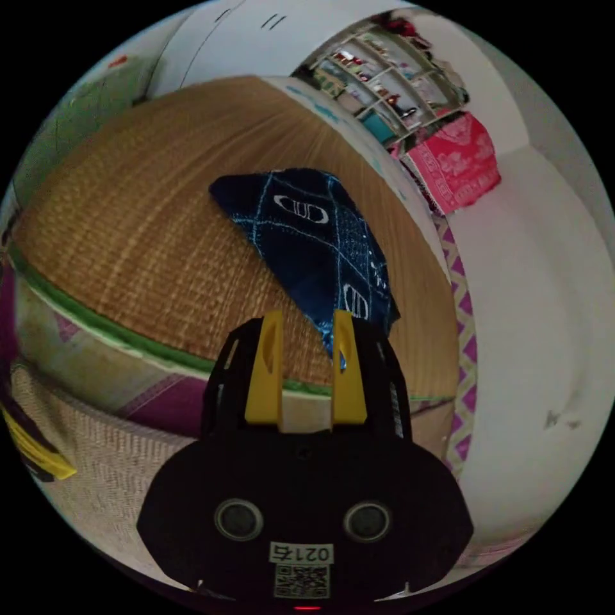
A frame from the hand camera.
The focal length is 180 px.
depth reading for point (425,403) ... 22.6 in
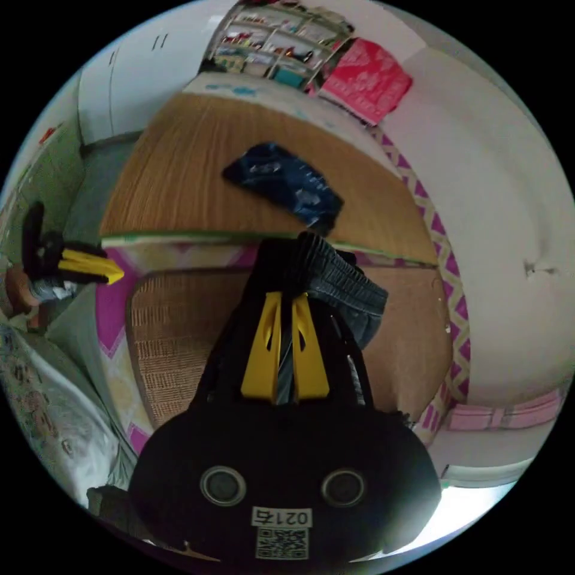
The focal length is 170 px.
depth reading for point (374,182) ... 41.9 in
